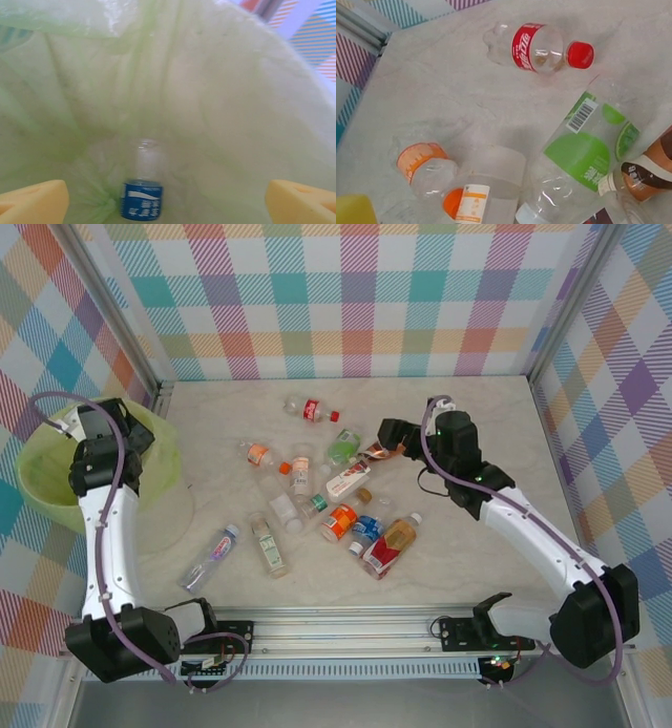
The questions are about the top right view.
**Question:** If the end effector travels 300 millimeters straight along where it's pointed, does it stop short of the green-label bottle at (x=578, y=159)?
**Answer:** No.

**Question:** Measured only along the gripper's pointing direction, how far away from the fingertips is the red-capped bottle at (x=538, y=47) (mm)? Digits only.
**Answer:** 341

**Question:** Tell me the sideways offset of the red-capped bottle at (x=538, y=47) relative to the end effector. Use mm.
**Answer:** 22 to the left

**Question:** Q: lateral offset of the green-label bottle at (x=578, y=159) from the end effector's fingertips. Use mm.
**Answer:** 19 to the right

